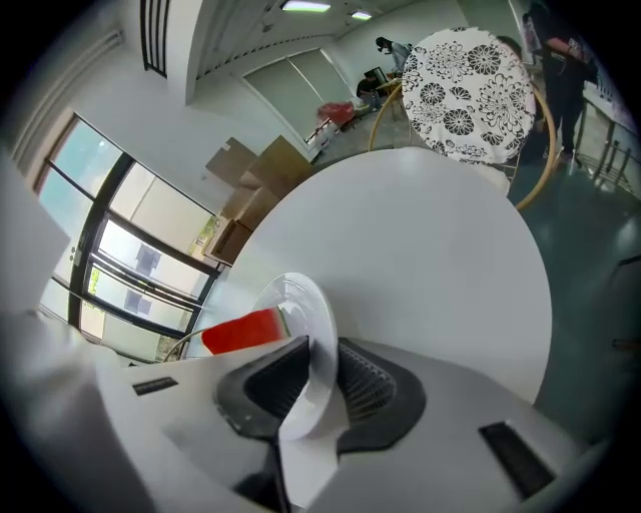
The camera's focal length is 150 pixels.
<question>What distance is there between the spot at [198, 250] and the spot at [252, 280]? (Unit: meters) Leave out the unit.</question>
<answer>2.89</answer>
<question>Camera-to-spot at [252, 280] range? (Unit: meters) Leave out the unit.</question>
<answer>0.27</answer>
<question>Range to the spot at [398, 137]? (Unit: meters) Leave out the unit.</question>
<answer>1.70</answer>
<question>For the spot at [198, 250] and the spot at [188, 174], whose distance to the camera is larger?</question>
<answer>spot at [198, 250]</answer>
<question>So is the spot at [180, 278] further from the camera than 5 meters, would you say? Answer yes or no.</question>
<answer>No</answer>
<question>How far is the spot at [275, 184] from me, looking through this camera? (Unit: meters) Leave out the unit.</question>
<answer>1.94</answer>
<question>Depth reading at the spot at [265, 233]? (Unit: meters) Leave out the unit.</question>
<answer>0.32</answer>
